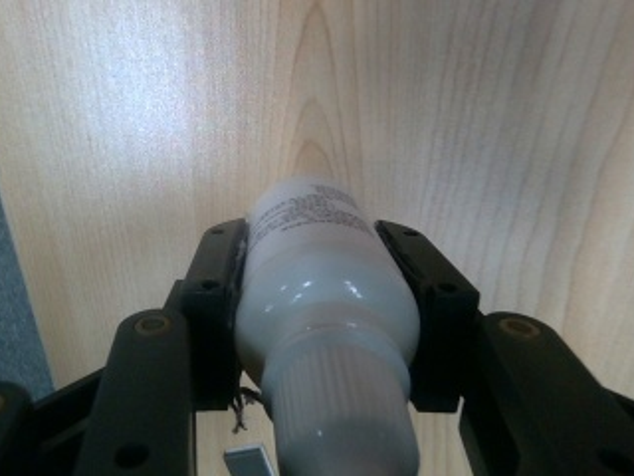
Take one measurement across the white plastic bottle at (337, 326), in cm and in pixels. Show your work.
Physical size ≈ 3.1 cm
Endpoints: (236, 326), (417, 326)
Size in the image = 417 - 236 = 181 px
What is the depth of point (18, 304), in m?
0.926
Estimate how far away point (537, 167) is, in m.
0.164
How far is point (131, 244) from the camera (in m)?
0.182
